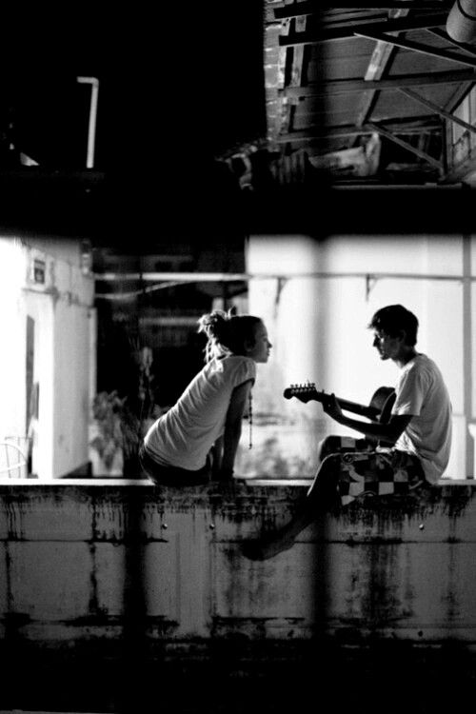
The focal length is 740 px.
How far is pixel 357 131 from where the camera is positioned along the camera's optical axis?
19.4 feet

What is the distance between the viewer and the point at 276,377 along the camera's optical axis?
8.08 meters

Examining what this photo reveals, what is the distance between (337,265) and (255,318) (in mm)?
2462

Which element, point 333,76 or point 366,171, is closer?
point 333,76

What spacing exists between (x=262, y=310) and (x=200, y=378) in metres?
4.21

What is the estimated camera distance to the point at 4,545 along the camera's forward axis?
379cm

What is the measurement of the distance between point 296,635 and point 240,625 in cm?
29

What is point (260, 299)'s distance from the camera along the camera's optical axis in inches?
315

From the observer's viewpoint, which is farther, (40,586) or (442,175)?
(442,175)

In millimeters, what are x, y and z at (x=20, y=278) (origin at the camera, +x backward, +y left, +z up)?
(-6887, 2033, 734)

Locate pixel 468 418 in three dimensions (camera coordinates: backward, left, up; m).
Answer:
(-6.09, -1.91, -0.51)

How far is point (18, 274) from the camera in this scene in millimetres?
6777

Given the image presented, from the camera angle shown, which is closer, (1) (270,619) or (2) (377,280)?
(1) (270,619)

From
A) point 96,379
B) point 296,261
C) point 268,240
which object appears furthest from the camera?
point 96,379

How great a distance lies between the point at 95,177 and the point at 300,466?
15.8ft

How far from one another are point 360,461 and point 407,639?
944mm

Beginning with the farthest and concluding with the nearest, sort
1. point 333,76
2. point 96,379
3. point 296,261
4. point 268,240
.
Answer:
1. point 96,379
2. point 296,261
3. point 333,76
4. point 268,240

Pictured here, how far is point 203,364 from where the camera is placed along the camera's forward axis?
8.91 meters

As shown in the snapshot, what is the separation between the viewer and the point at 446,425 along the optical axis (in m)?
3.74

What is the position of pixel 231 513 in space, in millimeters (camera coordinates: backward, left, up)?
(-3752, 32, -797)

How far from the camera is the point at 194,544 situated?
3.75m

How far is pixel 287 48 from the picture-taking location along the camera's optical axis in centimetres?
435

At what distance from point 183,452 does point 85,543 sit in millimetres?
682
